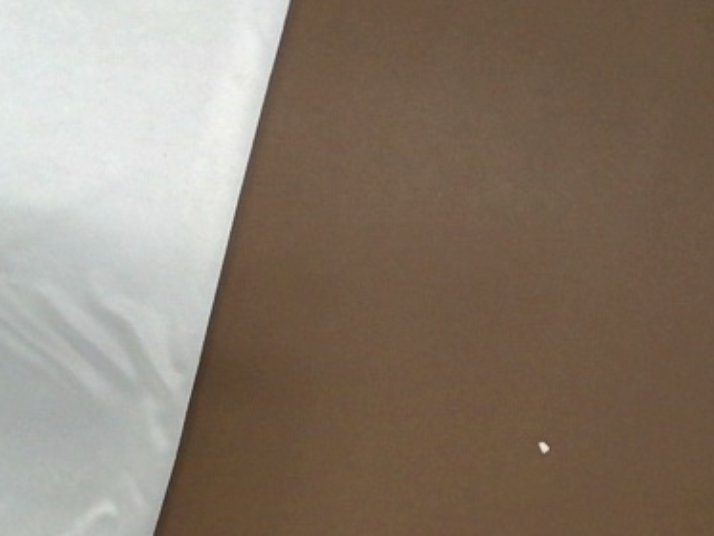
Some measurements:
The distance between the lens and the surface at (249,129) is 58 cm.
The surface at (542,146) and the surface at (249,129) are 23 cm apart.
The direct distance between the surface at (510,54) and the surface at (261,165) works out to 21 cm.
